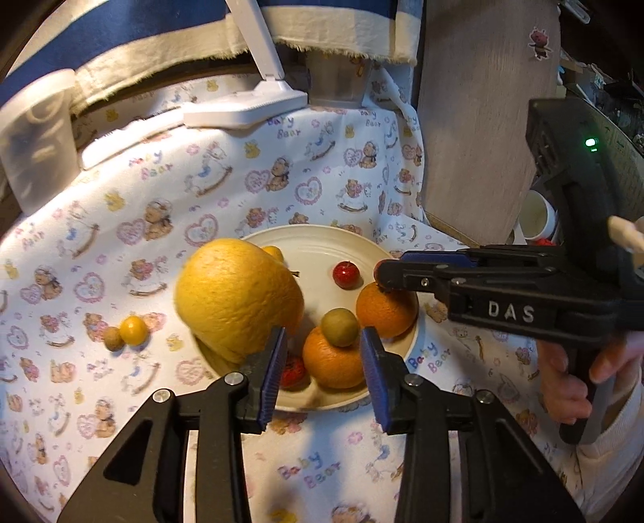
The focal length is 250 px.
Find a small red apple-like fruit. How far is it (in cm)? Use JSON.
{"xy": [345, 274], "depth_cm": 22.9}
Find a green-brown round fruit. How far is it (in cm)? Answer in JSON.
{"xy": [340, 327], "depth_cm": 13.9}
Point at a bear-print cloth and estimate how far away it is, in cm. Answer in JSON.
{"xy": [241, 188], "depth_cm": 22.4}
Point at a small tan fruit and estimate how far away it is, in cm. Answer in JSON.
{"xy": [113, 339], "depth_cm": 16.1}
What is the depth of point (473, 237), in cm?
33.1
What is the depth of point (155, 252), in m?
0.19
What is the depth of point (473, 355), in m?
0.19
